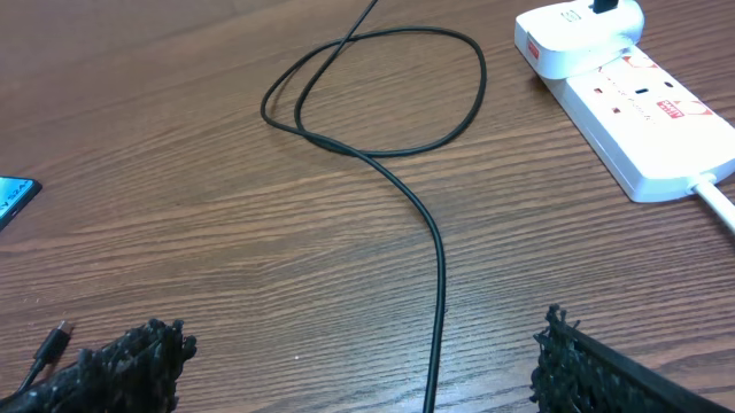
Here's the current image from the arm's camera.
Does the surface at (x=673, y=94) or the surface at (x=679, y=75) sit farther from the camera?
the surface at (x=679, y=75)

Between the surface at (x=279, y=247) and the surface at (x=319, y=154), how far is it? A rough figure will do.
9 cm

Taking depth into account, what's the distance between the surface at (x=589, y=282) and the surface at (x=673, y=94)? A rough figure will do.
13 cm

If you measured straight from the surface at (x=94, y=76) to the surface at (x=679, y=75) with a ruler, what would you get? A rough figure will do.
70 cm

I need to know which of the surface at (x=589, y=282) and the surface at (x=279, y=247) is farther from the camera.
the surface at (x=279, y=247)

